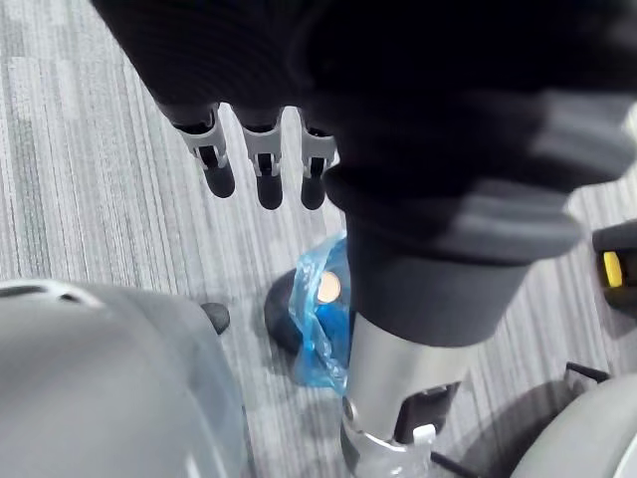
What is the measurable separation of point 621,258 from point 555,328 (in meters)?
0.426

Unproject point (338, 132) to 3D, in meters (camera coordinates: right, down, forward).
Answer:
(0.003, -0.026, 0.067)

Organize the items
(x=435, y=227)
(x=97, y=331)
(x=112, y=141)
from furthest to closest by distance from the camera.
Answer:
1. (x=112, y=141)
2. (x=97, y=331)
3. (x=435, y=227)

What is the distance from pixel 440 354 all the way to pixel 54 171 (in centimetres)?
65.6

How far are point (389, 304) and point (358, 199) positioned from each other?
0.093 ft

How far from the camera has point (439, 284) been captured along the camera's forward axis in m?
0.068

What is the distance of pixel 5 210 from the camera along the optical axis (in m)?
0.461

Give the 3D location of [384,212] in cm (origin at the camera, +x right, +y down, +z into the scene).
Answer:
(1.3, -0.8, 6.4)

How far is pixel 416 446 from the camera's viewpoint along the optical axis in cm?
11.0

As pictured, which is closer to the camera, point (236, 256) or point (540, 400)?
point (236, 256)

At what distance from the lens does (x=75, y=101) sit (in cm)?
51.8

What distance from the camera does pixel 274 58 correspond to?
6.4 centimetres

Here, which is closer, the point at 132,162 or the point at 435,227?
the point at 435,227

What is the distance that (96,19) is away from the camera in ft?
1.781

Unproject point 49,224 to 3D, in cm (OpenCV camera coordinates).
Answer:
(-44.8, -3.9, 48.1)

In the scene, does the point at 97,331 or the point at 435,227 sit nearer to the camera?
the point at 435,227

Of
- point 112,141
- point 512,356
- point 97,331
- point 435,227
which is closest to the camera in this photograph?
point 435,227

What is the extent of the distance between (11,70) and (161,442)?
684 millimetres

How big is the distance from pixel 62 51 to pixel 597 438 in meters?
1.179

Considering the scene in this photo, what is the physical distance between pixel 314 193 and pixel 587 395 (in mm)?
864

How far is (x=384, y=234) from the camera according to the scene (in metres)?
0.067

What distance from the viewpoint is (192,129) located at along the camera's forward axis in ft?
0.408

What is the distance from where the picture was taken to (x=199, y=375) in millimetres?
207
